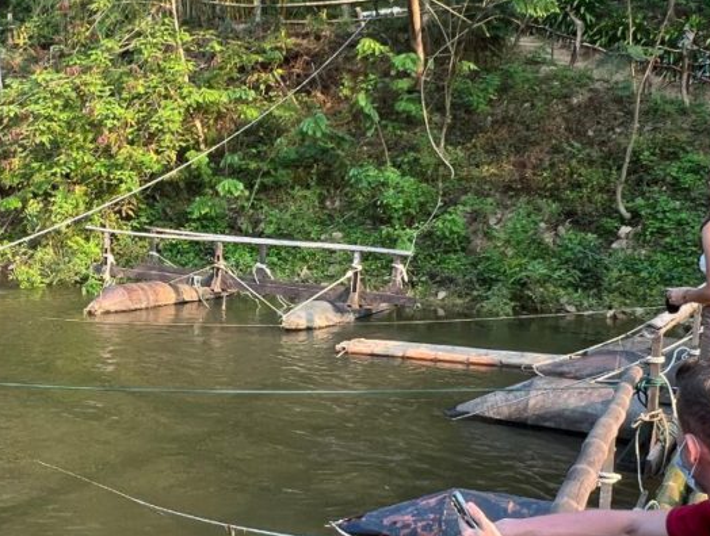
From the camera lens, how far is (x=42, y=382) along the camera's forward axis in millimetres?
7929

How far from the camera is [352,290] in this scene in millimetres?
11761

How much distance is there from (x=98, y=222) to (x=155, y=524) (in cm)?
973

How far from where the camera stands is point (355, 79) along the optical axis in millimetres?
16504

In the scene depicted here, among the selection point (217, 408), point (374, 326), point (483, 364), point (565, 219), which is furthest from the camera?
point (565, 219)

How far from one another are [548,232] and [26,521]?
10.0 meters

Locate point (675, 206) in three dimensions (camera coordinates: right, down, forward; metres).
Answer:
(4.45, -0.86, 13.45)

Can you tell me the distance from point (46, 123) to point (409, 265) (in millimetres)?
6027

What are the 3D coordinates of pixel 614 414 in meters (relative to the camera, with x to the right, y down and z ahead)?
(1.16, 0.67, 4.27)

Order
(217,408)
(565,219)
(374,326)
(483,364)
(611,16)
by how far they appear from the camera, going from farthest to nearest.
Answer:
(611,16), (565,219), (374,326), (483,364), (217,408)

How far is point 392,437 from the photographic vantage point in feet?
22.5

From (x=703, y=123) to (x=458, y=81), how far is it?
386 cm

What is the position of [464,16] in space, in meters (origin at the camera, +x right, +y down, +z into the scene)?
(1.71, -4.04, 14.91)

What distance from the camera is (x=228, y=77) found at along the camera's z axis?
15.4 metres

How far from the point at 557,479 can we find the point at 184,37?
1069 centimetres

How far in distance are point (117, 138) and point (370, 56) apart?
506 centimetres

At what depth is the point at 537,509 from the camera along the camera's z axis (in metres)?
4.78

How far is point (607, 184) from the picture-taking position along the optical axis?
1412 centimetres

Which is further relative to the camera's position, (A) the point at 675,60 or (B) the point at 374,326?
(A) the point at 675,60

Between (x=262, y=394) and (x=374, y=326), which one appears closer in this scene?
(x=262, y=394)

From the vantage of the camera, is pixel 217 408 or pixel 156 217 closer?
pixel 217 408

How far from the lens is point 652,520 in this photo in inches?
90.7

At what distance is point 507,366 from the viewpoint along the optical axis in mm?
8830
